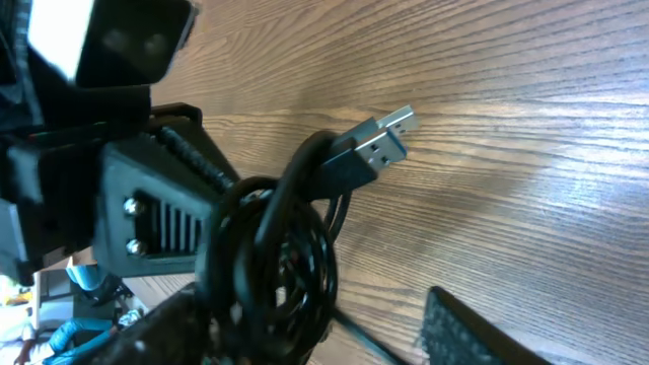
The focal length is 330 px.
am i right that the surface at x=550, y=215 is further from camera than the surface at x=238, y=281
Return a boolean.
true
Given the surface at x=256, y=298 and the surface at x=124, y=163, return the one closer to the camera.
Weighing the surface at x=256, y=298 against the surface at x=124, y=163 for camera distance, the nearer is the surface at x=256, y=298.
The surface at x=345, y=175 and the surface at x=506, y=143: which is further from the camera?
Checking the surface at x=345, y=175 against the surface at x=506, y=143, the farther from the camera turns out to be the surface at x=506, y=143.
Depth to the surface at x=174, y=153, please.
Seen from the camera, the surface at x=174, y=153 lies at a depth of 14.8 cm.
